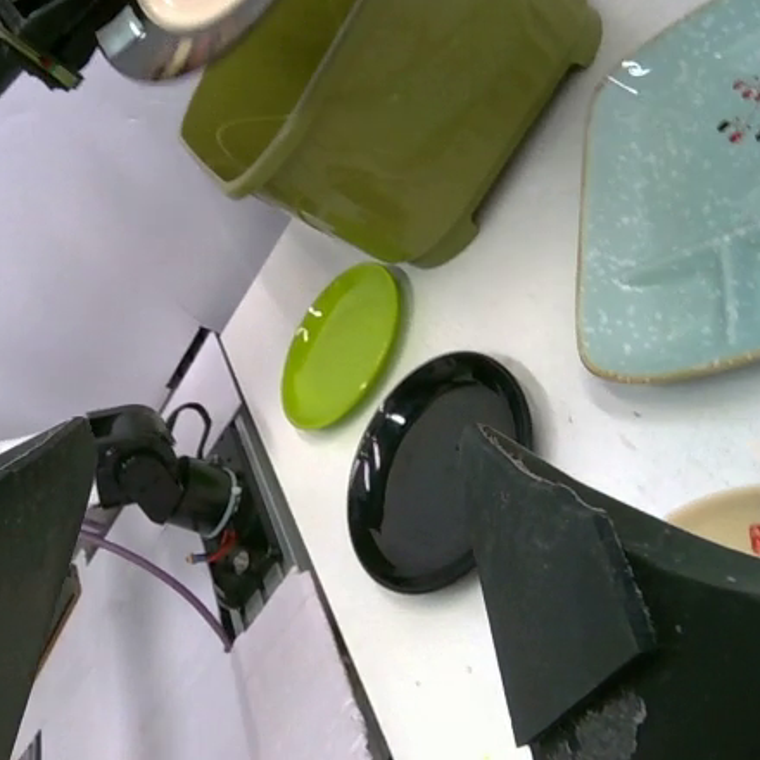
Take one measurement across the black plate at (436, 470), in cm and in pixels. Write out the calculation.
True span ~ 14.9 cm
Opposite edges: (381, 584), (486, 356)
Apparent span = sqrt((486 - 381)**2 + (584 - 356)**2) = 251 px
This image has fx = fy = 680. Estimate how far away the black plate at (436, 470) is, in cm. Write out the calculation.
Depth = focal length * true span / apparent span = 680 * 14.9 / 251 = 40.4 cm
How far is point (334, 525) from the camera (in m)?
0.495
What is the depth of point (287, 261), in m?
0.770
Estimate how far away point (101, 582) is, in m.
0.869
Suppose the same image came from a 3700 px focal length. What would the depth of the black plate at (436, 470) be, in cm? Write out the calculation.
Depth = focal length * true span / apparent span = 3700 * 14.9 / 251 = 219.6 cm
